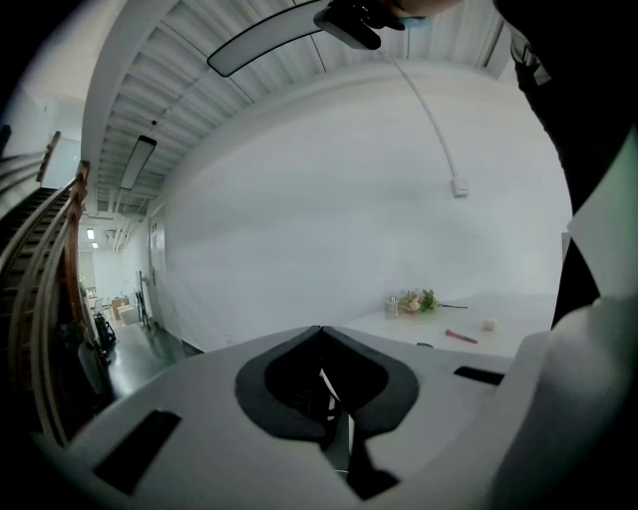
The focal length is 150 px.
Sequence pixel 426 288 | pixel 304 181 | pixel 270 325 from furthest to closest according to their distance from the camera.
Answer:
pixel 270 325 → pixel 304 181 → pixel 426 288

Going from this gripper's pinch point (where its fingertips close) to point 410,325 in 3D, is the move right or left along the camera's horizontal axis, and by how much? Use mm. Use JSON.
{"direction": "right", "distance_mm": 356}

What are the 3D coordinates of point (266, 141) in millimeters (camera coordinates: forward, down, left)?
(948, -843, 392)

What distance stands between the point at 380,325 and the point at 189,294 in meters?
1.860

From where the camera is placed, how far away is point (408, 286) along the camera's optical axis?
2.247ft

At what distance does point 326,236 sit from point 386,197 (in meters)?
0.377

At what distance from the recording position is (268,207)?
3.088 feet

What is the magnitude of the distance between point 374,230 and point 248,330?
114.1 cm

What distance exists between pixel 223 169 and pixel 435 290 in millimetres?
1768

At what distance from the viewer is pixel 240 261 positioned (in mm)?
1035

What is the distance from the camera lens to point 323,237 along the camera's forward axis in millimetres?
825

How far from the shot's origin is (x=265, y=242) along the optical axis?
0.954m

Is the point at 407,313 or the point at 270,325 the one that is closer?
the point at 407,313

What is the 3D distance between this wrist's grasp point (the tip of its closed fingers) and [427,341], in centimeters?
50.9

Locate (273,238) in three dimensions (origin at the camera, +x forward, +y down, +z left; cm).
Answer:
(93.3, -9.5, 28.6)

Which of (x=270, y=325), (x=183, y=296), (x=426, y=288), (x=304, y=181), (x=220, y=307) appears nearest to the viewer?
(x=426, y=288)

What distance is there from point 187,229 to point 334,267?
5.286 feet

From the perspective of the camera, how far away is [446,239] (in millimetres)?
615

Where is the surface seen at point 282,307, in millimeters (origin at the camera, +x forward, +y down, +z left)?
(927, 349, 233)

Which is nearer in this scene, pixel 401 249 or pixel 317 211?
pixel 401 249

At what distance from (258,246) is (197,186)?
1112mm

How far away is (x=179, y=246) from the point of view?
1390 mm

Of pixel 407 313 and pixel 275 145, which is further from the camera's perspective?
pixel 275 145

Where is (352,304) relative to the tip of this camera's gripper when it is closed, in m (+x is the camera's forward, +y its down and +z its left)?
(0.672, 0.223, -0.175)

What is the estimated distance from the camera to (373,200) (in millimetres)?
732

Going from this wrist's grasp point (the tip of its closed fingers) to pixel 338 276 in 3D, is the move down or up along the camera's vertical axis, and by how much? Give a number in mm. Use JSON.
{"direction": "down", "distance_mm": 71}

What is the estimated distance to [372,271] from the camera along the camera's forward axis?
0.744m
